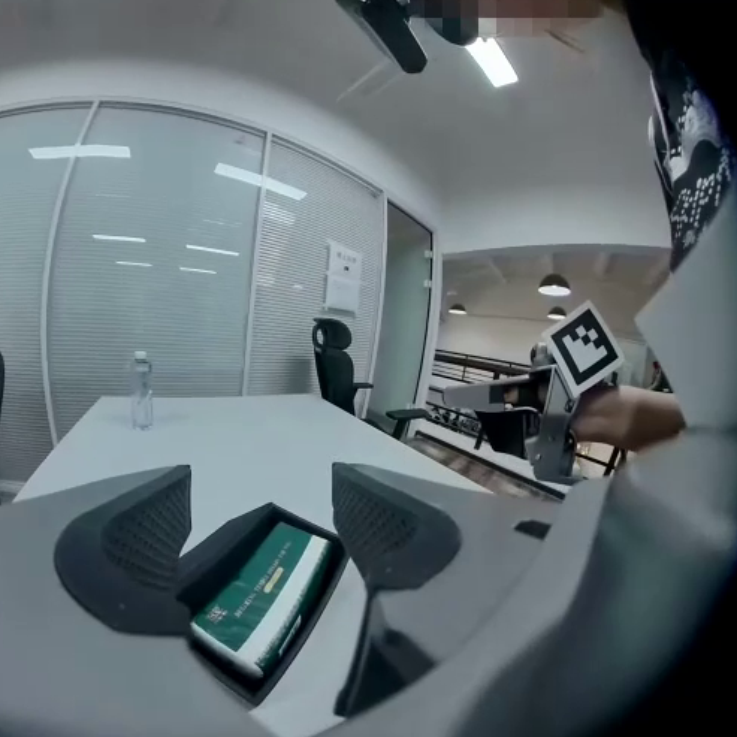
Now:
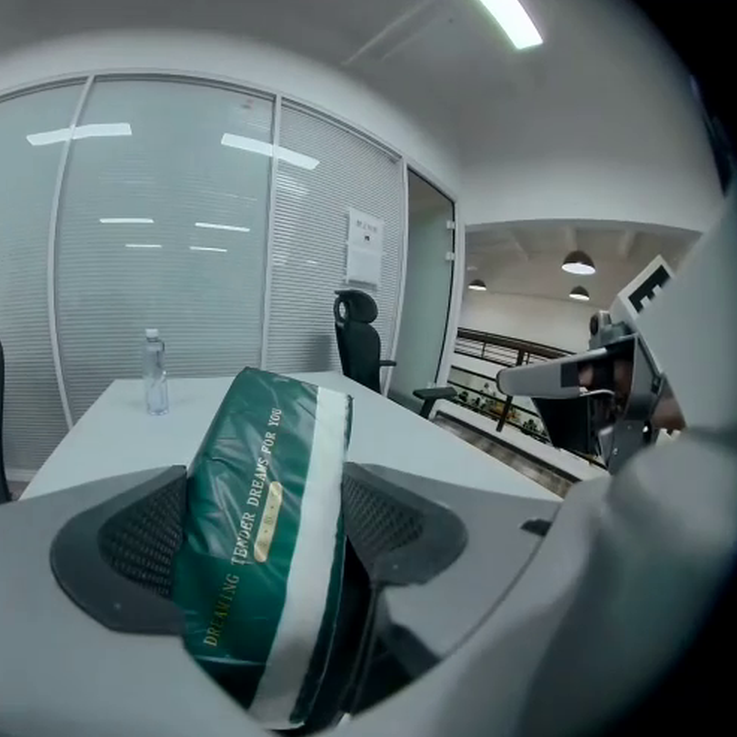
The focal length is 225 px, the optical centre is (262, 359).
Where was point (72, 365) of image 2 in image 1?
[60, 379]
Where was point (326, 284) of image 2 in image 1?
[308, 308]
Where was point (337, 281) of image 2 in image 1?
[317, 307]
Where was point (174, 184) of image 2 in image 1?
[168, 209]
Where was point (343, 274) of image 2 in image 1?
[323, 301]
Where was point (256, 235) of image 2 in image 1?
[243, 259]
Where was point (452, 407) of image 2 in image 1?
[430, 426]
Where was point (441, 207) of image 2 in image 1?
[420, 237]
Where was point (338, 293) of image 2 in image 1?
[316, 320]
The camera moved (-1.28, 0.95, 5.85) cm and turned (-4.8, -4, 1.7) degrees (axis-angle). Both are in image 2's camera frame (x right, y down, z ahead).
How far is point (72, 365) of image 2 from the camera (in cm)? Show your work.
Same point in image 1: (60, 379)
Lens distortion: too large to triangulate
Depth by eye ≈ 92.0 cm
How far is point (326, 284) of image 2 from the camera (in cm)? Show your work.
Same point in image 1: (308, 308)
Lens distortion: small
Without the rotation = (308, 308) rotated by (4.8, 4, -1.7) degrees = (324, 285)
Disparity in x = 324 - 326 = -2 px, too small to triangulate
Depth by eye ≈ 130.6 cm
